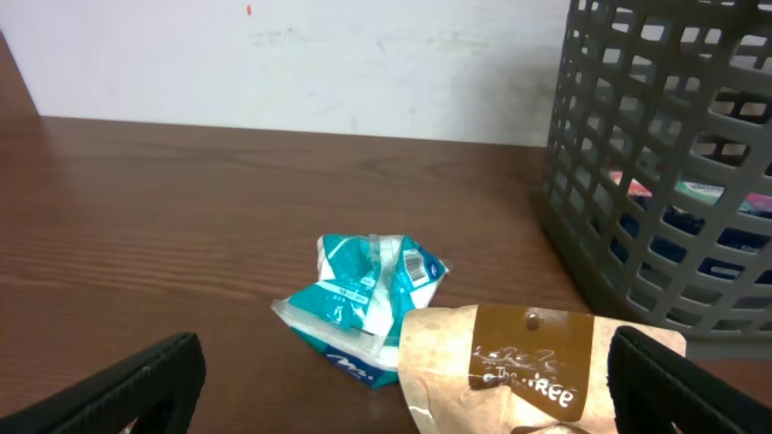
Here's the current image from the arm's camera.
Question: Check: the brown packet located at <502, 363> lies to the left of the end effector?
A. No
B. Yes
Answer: A

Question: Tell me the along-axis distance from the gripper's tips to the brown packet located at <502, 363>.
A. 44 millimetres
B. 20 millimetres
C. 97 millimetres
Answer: C

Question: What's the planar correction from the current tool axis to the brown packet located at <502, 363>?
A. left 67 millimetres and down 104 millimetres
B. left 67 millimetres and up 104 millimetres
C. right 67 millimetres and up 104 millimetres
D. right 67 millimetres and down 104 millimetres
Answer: D

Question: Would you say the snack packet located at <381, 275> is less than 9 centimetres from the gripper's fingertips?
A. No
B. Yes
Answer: A

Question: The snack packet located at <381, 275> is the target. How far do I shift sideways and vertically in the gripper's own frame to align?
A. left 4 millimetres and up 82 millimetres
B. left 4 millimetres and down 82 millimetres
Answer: B

